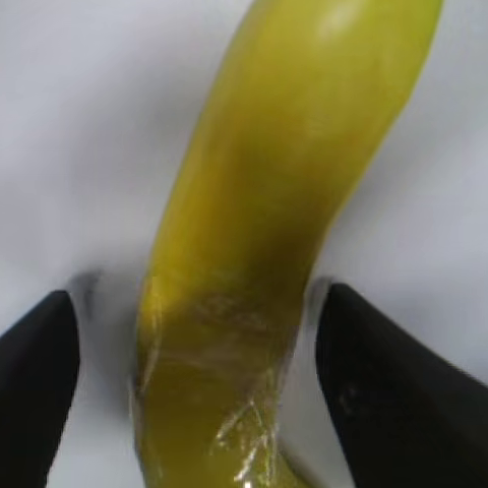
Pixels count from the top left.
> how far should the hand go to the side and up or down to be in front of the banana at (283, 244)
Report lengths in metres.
0.020 m to the right; 0.020 m up
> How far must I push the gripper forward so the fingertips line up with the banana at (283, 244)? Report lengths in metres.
0.005 m
